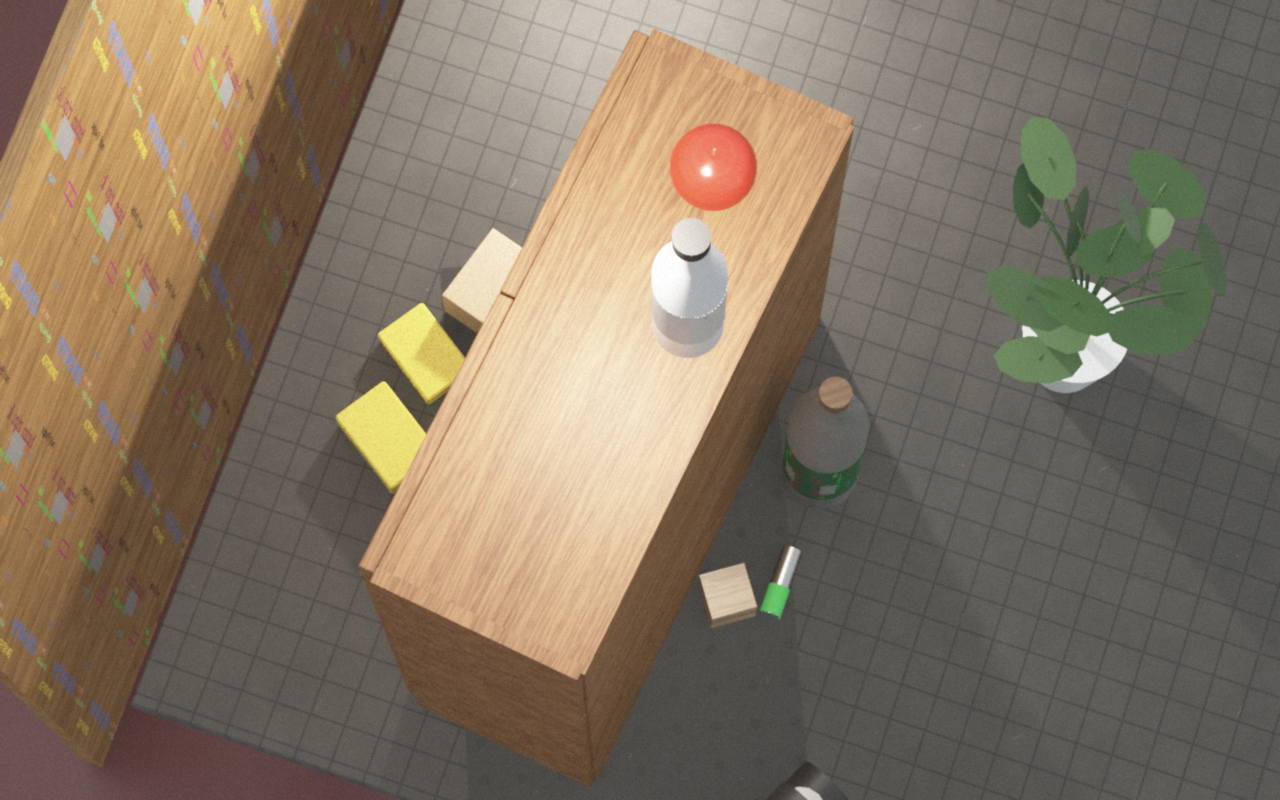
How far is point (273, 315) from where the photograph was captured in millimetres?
3947

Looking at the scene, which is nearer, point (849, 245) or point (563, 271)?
point (563, 271)

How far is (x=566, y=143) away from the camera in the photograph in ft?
11.054

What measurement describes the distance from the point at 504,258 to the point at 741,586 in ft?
1.334

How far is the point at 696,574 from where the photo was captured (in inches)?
127.72

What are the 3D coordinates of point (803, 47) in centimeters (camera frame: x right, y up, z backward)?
(16.9, 36.5, -339.6)

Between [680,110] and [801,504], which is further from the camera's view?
[801,504]

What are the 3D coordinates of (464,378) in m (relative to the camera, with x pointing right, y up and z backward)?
(-0.145, 0.018, -2.705)

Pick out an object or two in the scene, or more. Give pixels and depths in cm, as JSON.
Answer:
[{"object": "bottle", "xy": [824, 445], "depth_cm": 306.6}, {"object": "sponge", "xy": [423, 353], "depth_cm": 328.4}]

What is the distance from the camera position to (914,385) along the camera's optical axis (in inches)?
129.94

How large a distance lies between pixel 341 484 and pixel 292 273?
750 millimetres

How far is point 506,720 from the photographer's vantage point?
3.035 metres

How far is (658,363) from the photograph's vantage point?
2.708 meters

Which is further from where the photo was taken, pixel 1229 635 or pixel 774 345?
pixel 1229 635

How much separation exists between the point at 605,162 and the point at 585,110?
24.90 inches

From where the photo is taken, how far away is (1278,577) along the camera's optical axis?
324.7 cm

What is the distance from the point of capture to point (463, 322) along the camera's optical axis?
10.865ft

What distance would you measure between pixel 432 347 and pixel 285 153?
0.532 m
